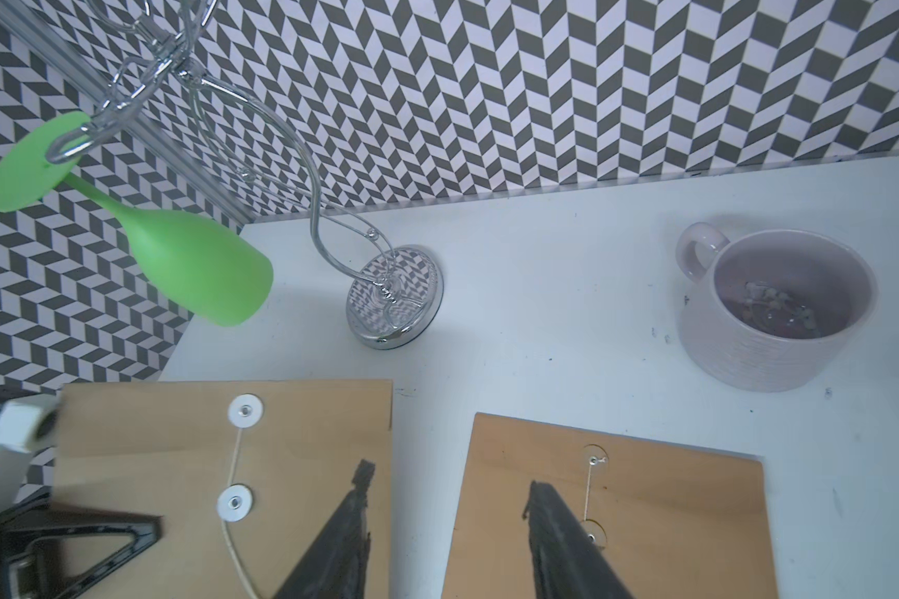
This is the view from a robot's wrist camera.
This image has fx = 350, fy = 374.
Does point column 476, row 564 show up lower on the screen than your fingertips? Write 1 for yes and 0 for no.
1

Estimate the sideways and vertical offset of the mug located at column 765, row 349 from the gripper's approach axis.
234 mm to the right, 48 mm down

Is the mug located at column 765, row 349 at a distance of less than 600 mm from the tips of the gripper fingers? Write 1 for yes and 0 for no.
1

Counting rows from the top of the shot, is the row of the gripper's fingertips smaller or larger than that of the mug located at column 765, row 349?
larger

